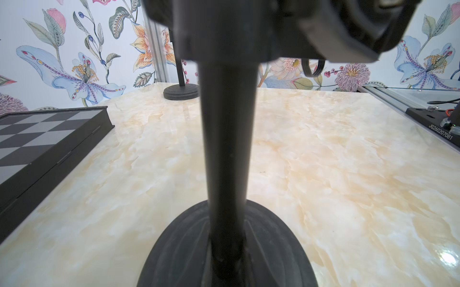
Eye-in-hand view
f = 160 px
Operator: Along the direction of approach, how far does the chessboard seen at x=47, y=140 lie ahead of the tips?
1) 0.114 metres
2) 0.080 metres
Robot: 1
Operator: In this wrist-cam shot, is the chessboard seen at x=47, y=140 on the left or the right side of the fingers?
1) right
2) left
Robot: 2
